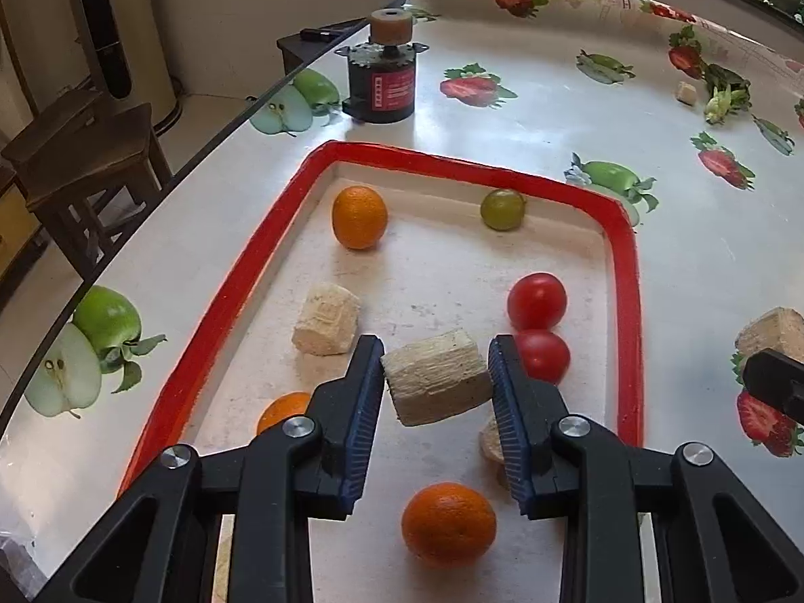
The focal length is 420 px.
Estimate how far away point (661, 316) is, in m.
0.228
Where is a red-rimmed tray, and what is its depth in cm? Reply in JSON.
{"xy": [627, 310], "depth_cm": 20.7}
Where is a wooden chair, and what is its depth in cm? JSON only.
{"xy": [83, 154], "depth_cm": 75.2}
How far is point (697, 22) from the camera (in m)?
0.427
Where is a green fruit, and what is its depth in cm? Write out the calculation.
Position in the image: (501, 209)
Opposite edges: (479, 208), (525, 212)
Apparent size = sqrt((525 - 479)**2 + (212 - 208)**2) = 46 px
Real size ~ 2.9 cm
Depth = focal length * real size / apparent size = 420 * 2.9 / 46 = 26.5 cm
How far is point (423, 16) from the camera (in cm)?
50.7
